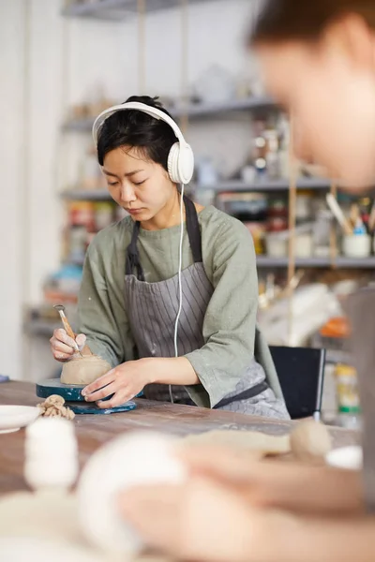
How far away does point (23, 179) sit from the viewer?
516 centimetres

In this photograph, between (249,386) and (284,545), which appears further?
(249,386)

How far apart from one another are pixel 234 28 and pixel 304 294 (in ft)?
5.34

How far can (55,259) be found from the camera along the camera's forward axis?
17.4 feet

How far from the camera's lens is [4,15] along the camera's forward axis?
5.05 meters

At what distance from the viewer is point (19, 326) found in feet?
17.1

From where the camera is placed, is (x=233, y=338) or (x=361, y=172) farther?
(x=233, y=338)

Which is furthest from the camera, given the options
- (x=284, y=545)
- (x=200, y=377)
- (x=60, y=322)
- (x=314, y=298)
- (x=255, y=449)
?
(x=60, y=322)

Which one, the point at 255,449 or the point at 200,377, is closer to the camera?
the point at 255,449

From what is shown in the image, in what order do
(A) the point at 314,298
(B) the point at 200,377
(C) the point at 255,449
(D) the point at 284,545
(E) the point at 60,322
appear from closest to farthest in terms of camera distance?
(D) the point at 284,545, (C) the point at 255,449, (B) the point at 200,377, (A) the point at 314,298, (E) the point at 60,322

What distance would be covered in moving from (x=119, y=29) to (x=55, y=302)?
179 cm

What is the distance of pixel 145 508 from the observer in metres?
0.79

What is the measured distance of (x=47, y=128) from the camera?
17.1 feet

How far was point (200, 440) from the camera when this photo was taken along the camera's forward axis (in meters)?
1.46

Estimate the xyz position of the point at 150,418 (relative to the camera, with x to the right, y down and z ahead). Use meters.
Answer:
(-0.08, 0.30, 1.84)

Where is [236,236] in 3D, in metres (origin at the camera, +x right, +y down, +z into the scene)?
(0.13, -0.12, 2.22)

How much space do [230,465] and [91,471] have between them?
0.52ft

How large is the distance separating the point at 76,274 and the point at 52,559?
426 cm

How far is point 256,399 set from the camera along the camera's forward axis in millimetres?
2213

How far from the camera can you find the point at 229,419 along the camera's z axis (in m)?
1.80

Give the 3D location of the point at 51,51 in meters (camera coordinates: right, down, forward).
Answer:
(-0.83, -1.41, 5.19)

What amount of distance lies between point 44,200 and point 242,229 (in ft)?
10.4

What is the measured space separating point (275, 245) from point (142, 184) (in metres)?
2.19
